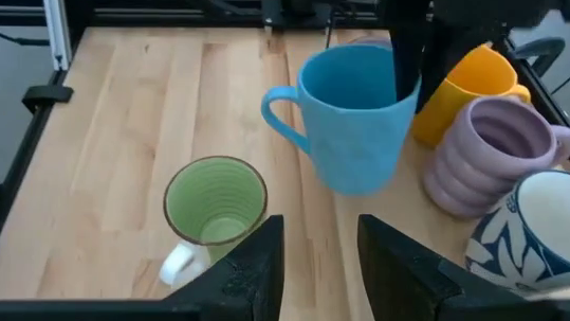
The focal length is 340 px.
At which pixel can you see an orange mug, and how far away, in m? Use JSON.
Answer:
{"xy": [473, 78], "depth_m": 0.384}

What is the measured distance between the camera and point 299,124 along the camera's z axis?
1.574 feet

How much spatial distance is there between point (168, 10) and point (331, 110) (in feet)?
1.669

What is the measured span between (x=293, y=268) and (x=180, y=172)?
0.161 meters

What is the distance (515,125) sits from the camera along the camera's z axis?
326 millimetres

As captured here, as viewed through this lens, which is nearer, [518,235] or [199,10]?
[518,235]

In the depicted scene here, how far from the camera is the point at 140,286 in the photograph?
34.9 cm

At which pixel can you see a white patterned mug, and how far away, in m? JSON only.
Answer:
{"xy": [549, 230], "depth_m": 0.244}

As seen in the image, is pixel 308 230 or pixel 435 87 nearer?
pixel 435 87

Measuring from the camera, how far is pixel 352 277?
0.326 meters

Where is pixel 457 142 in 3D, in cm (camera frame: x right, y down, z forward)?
(16.0, -1.7, 31.3)

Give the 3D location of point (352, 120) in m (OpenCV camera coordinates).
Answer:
(0.045, -0.027, 0.228)

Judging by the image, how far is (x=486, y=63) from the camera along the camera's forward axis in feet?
1.223

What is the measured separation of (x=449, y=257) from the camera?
34.1 cm

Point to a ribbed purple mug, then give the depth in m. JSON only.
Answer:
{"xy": [491, 149], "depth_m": 0.285}

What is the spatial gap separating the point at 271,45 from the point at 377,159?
39.5cm

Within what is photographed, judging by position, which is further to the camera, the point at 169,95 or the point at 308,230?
the point at 169,95

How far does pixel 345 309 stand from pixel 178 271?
0.568 ft

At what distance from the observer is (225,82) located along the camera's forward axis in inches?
20.92

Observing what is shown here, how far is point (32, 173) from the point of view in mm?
418
